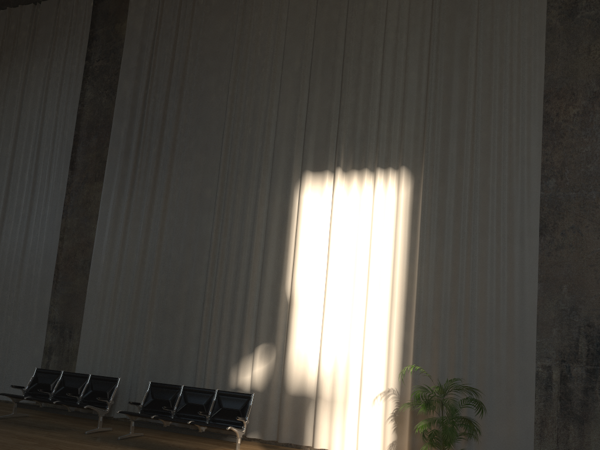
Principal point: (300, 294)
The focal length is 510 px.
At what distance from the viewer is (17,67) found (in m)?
11.3

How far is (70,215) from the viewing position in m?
10.4

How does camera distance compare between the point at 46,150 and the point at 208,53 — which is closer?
the point at 208,53

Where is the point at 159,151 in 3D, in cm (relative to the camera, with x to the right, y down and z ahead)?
(-262, -267, 961)

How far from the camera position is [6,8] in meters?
12.0

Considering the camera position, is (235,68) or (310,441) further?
(235,68)

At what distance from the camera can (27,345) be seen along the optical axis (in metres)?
10.1

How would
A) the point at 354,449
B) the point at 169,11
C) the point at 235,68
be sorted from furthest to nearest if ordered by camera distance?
the point at 169,11
the point at 235,68
the point at 354,449

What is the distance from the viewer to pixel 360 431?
7.51 meters

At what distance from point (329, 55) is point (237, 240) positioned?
3.47m

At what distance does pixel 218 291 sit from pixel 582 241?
5537 mm

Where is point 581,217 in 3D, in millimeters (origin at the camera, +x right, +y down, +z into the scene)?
(3872, -1066, 7081)

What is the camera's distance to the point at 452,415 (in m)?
6.57

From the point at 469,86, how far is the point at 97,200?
709 centimetres

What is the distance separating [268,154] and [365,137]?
1.70 meters

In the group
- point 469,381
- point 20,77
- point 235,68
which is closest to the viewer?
point 469,381

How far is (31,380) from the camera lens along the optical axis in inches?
348

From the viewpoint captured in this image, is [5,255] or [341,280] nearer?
[341,280]

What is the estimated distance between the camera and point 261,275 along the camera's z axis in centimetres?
855

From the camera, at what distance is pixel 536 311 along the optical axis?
6.98m

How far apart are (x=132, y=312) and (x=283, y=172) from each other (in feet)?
12.0

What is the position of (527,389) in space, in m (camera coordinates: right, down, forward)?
(3.04, 1.27, 6.89)

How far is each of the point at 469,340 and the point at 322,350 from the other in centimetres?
213
